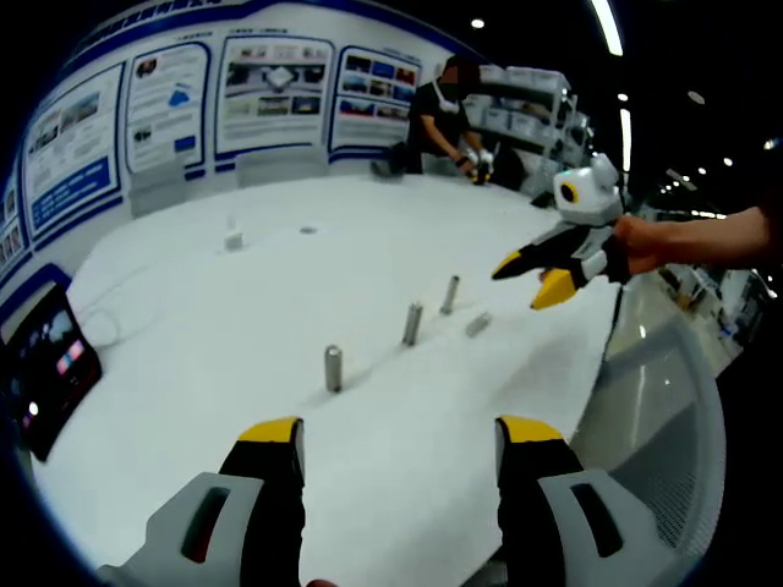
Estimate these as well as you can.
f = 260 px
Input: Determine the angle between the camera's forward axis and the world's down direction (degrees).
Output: 55
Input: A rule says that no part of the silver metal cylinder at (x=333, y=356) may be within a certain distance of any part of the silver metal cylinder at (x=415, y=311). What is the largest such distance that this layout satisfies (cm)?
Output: 9.6
